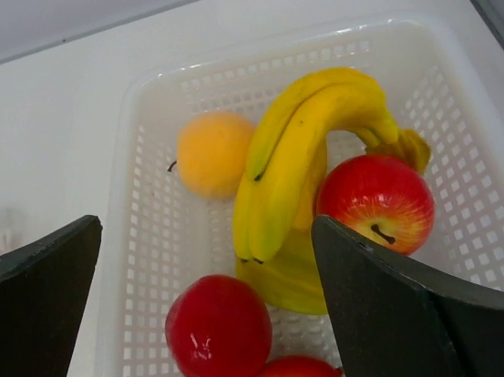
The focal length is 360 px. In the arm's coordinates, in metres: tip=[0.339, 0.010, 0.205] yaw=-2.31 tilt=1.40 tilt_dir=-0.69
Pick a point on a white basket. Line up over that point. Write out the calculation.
White basket: at (169, 237)
Spot straight below the gripper: (258, 289)
Error right in the image ≈ -0.076 m
Error up in the image ≈ 0.049 m
Image right, in the arm's axes = (cos(yaw), sin(yaw)) = (cos(-2.31), sin(-2.31)) = (-0.674, -0.739)
Image up, in the arm's axes = (-sin(yaw), cos(yaw)) = (0.739, -0.674)
Move = error right × image right + error up × image up = -0.076 × (-0.674, -0.739) + 0.049 × (0.739, -0.674) = (0.087, 0.023) m
Goal = tip + move = (0.339, 0.010) + (0.087, 0.023) = (0.426, 0.033) m
Distance to move = √(0.087² + 0.023²) = 0.090 m
Already lined up (within 0.02 m)? 0.090 ≥ 0.02, so no
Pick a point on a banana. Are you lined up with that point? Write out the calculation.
Banana: at (273, 123)
Spot straight below the gripper: (258, 289)
Error right in the image ≈ 0.028 m
Error up in the image ≈ 0.097 m
Image right, in the arm's axes = (cos(yaw), sin(yaw)) = (cos(-2.31), sin(-2.31)) = (-0.674, -0.739)
Image up, in the arm's axes = (-sin(yaw), cos(yaw)) = (0.739, -0.674)
Move = error right × image right + error up × image up = 0.028 × (-0.674, -0.739) + 0.097 × (0.739, -0.674) = (0.053, -0.086) m
Goal = tip + move = (0.339, 0.010) + (0.053, -0.086) = (0.392, -0.076) m
Distance to move = √(0.053² + (-0.086)²) = 0.101 m
Lined up (within 0.02 m)? 0.101 ≥ 0.02, so no
